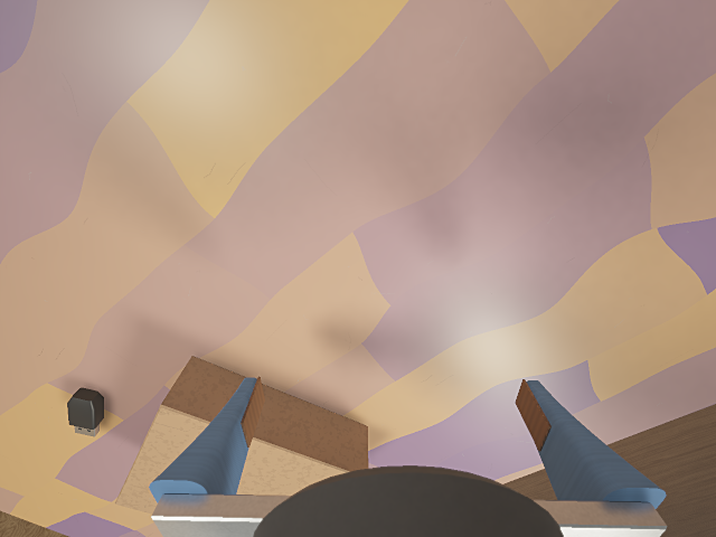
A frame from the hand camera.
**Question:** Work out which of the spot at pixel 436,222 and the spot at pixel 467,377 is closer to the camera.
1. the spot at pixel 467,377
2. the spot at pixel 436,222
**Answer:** 2.

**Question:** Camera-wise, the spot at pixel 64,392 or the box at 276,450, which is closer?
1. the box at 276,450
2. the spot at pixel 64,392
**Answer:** 1.

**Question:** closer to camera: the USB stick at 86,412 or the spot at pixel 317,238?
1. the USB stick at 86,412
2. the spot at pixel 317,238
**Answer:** 2.

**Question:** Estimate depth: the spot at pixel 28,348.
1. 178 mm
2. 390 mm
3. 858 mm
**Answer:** 1.

